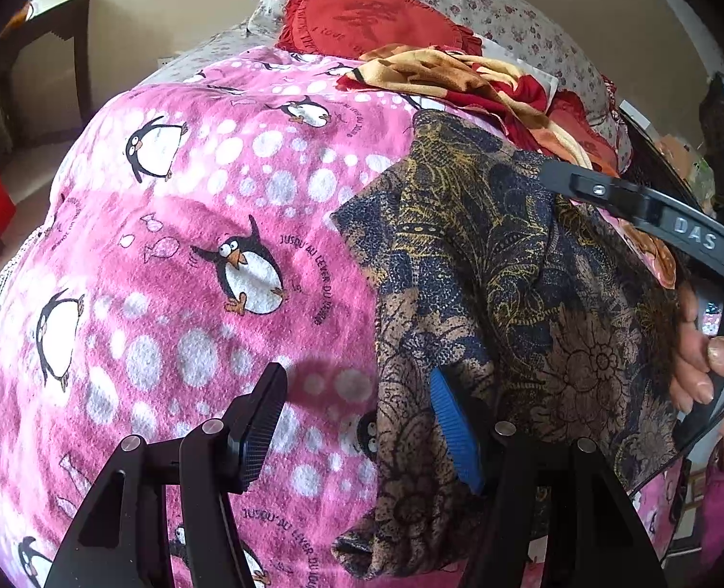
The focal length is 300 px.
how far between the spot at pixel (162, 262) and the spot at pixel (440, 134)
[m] ~0.17 meters
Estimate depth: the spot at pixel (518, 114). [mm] ~266 millimeters
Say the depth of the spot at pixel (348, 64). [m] ~0.27 meters
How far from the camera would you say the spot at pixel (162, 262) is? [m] ~0.12 meters
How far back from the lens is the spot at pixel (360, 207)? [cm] ~15 centimeters
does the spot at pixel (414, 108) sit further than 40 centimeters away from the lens no
